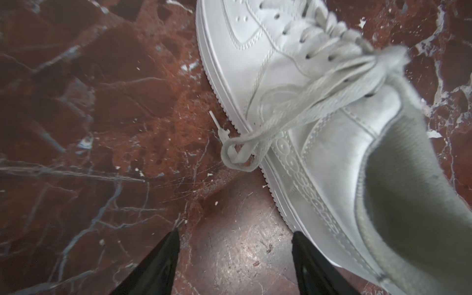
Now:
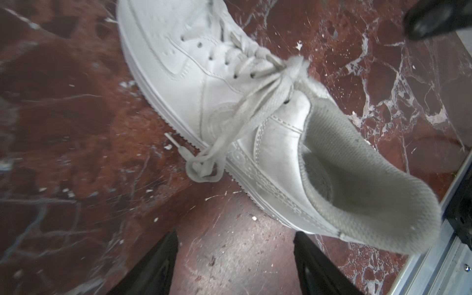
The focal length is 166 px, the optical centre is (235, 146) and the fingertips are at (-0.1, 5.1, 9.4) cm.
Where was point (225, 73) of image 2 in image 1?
[296, 52]
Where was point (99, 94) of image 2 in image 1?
[162, 77]
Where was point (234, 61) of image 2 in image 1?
[311, 40]
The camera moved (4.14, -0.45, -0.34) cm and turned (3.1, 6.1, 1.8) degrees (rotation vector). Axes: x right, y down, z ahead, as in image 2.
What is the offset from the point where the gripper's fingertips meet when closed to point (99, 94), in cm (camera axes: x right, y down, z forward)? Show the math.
Match in image 1: (162, 77)
Lens distortion: small
With the camera's turn undone = (162, 77) rotated by (-3.1, -6.1, -1.8) degrees = (140, 87)
Parallax in x = 140 - 99 = 41 px
Pixels from centre = 140 - 235 = -95 px
Depth = (focal length * move right - pixels from centre * move ahead) / parallax = (166 * 4.14 - (-95) * (-0.34)) / 41 = (687.24 - 32.3) / 41 = 654.94 / 41 = 16.0 cm
Right of the camera ≈ -13.1 cm
Down from the camera ≈ -4.7 cm
From the fingertips = (right, down, depth) - fingertips = (-13.1, -4.7, 16.0) - (-0.1, 5.1, 9.4) = (-13.0, -9.8, 6.6) cm
Between the fingers? no
